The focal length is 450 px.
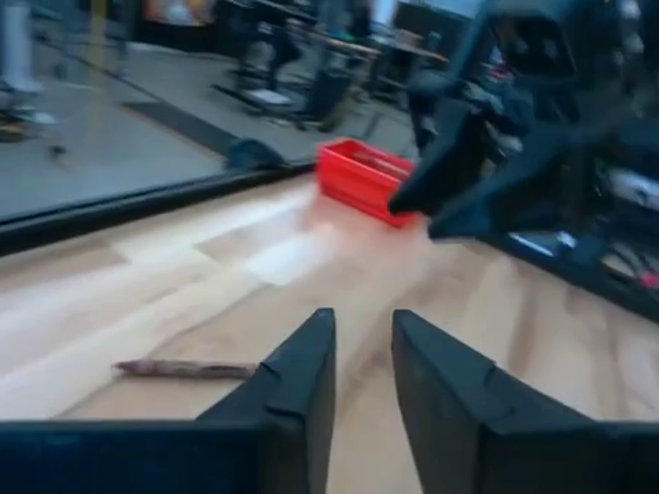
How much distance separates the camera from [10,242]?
295mm

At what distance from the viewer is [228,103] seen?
420.1 cm

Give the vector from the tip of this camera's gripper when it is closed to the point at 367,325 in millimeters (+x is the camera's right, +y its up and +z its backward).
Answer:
(20, -42, -240)

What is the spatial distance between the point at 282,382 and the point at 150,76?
4847 millimetres

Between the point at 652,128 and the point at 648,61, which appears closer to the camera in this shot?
the point at 652,128

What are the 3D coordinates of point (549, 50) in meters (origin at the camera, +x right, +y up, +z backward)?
(0.109, 0.098, -0.221)

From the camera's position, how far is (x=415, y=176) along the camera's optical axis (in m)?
0.25

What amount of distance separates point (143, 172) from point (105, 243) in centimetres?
234.1

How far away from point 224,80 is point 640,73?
194.25 inches

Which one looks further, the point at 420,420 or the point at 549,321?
the point at 549,321

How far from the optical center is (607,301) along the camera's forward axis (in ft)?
1.77

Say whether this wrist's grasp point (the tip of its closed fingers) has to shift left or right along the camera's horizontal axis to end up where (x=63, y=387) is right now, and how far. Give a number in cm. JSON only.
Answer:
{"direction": "left", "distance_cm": 14.4}

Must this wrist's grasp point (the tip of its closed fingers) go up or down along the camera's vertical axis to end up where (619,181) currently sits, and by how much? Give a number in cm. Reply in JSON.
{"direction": "up", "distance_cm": 5.1}

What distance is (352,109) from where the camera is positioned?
16.102 ft

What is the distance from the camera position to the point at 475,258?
0.54 meters

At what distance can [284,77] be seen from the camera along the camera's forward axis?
15.510 ft

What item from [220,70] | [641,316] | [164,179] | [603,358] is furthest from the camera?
[220,70]

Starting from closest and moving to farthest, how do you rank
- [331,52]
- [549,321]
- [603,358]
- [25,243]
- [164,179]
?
[25,243] < [603,358] < [549,321] < [164,179] < [331,52]

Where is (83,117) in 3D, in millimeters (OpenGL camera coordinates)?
(-1651, 868, -2946)

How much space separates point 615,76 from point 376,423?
0.744 ft

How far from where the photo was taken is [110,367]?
0.24 meters

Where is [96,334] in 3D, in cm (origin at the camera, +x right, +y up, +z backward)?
(-13.7, -5.2, -25.9)

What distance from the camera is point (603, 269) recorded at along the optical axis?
554 mm

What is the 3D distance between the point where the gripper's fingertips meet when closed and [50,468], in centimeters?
8.1

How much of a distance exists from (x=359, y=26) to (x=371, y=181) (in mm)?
4629

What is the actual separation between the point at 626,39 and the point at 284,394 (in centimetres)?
24.1

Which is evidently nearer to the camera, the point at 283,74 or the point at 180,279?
the point at 180,279
